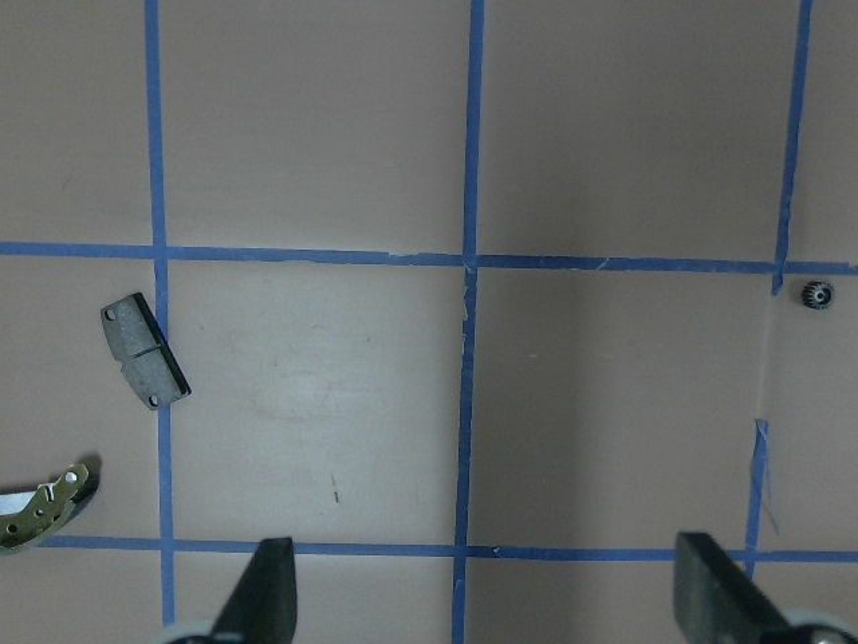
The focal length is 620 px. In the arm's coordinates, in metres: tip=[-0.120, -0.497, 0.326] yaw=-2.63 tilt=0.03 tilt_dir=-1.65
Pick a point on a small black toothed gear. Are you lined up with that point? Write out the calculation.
Small black toothed gear: pixel (818, 294)
Where the gripper would land: (444, 360)
Gap right in the image ≈ 0.292 m
Gap up in the image ≈ 0.047 m
Image right, in the arm's axes = (cos(yaw), sin(yaw)) = (cos(-2.63), sin(-2.63)) = (-0.872, -0.490)
Image up, in the arm's axes = (-sin(yaw), cos(yaw)) = (0.490, -0.872)
Move = gap right × image right + gap up × image up = 0.292 × (-0.872, -0.490) + 0.047 × (0.490, -0.872) = (-0.232, -0.184) m
Target = tip + move = (-0.120, -0.497) + (-0.232, -0.184) = (-0.352, -0.681) m
Distance to move = √((-0.232)² + (-0.184)²) = 0.296 m
Lined up (within 0.02 m)? 0.296 ≥ 0.02, so no
